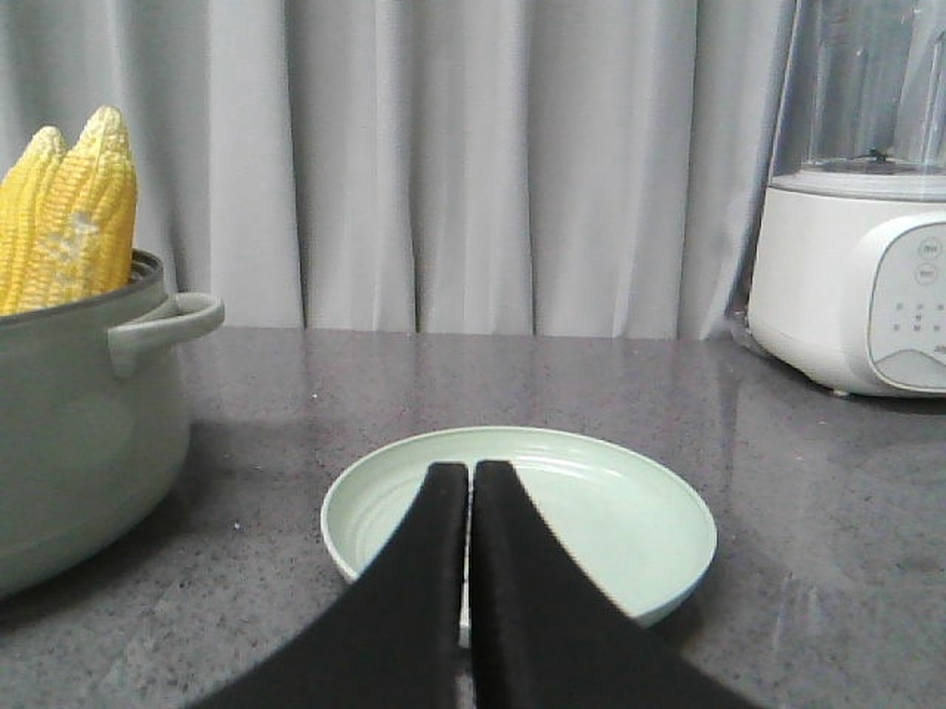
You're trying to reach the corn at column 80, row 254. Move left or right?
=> left
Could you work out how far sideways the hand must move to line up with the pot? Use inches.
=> left by 6.6
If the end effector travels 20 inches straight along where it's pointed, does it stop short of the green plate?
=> no
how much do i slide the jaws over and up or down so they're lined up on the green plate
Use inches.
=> right by 3.4, then down by 6.4
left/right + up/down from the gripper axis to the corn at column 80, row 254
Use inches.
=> left by 7.9, then down by 1.1
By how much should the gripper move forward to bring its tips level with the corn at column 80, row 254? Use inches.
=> 10.7
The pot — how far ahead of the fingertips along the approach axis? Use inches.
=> 7.7
